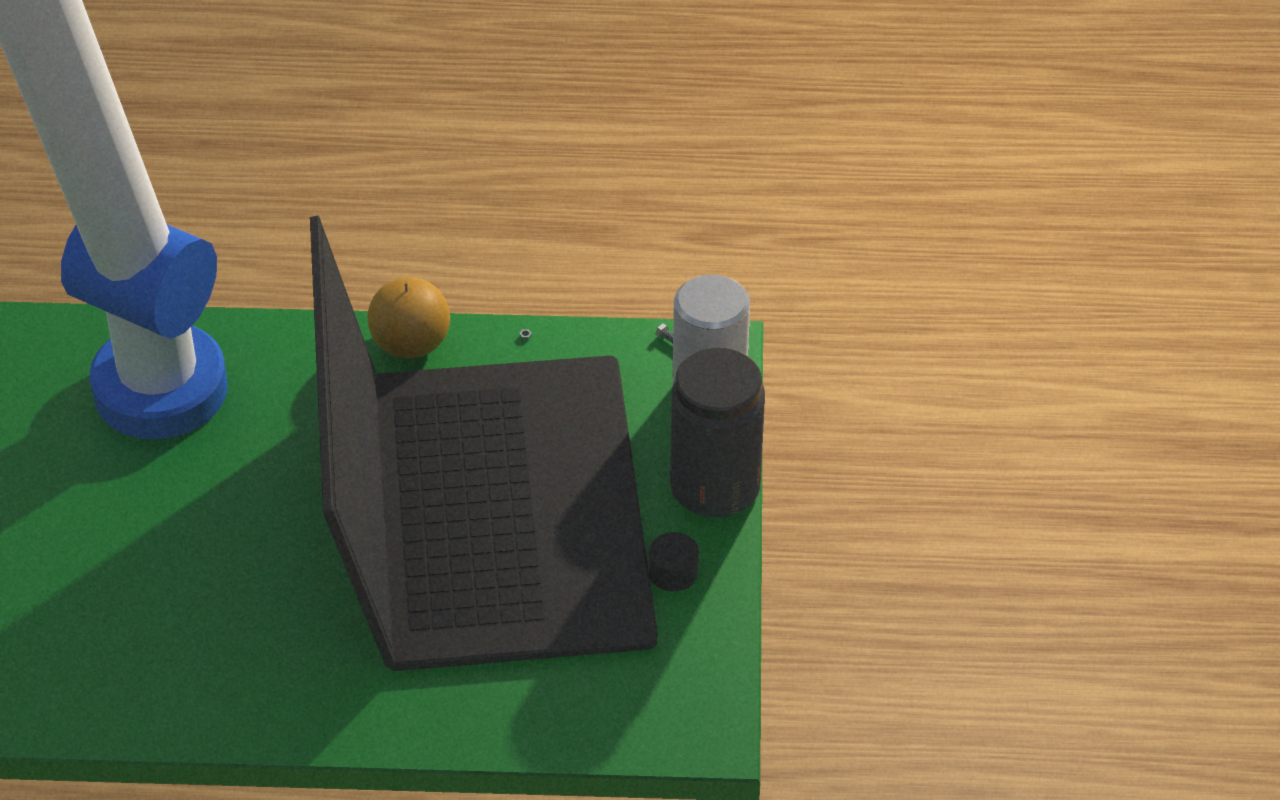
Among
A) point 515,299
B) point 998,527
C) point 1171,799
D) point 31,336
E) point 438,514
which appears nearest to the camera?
point 438,514

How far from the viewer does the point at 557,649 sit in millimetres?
2355

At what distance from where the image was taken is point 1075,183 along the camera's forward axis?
3866 millimetres

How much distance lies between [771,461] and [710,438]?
1.146 m

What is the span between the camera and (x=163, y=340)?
2.471 meters

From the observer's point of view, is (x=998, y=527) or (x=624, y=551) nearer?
(x=624, y=551)

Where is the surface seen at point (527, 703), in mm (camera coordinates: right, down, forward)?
(-91, 247, 2331)

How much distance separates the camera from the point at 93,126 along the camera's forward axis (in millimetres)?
2243

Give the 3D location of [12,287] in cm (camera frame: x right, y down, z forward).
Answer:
(-81.6, -14.6, 372.7)

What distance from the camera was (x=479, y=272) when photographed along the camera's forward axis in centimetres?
374.8

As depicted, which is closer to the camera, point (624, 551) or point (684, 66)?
point (624, 551)

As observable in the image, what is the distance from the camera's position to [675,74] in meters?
4.015

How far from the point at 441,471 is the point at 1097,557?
118.9 centimetres

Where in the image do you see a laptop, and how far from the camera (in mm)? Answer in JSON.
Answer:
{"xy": [479, 499], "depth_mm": 2462}

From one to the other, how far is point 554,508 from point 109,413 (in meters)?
0.405

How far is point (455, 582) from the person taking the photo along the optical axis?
94.49 inches

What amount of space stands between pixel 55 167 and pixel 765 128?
177.7 cm

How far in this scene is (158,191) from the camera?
3.851 meters
